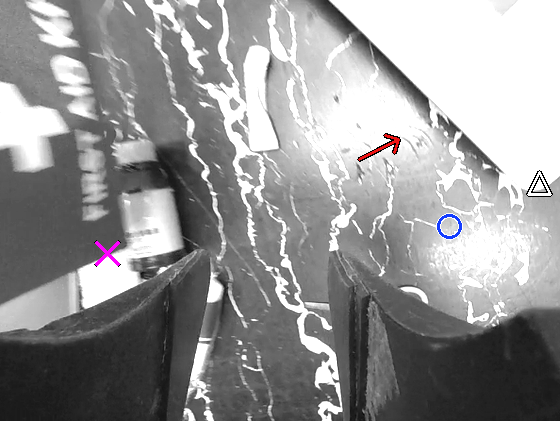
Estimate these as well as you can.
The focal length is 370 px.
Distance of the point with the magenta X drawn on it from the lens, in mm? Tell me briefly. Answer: Roughly 220 mm from the viewpoint.
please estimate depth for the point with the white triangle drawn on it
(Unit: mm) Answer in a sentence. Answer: The camera is 213 mm from the point with the white triangle drawn on it.
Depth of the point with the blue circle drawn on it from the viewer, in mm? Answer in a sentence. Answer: The point with the blue circle drawn on it sits about 259 mm away.
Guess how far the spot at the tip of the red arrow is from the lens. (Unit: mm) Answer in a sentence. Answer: The depth is 262 mm.
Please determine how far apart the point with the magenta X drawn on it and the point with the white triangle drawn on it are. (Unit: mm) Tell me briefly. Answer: Around 258 mm, point to point.
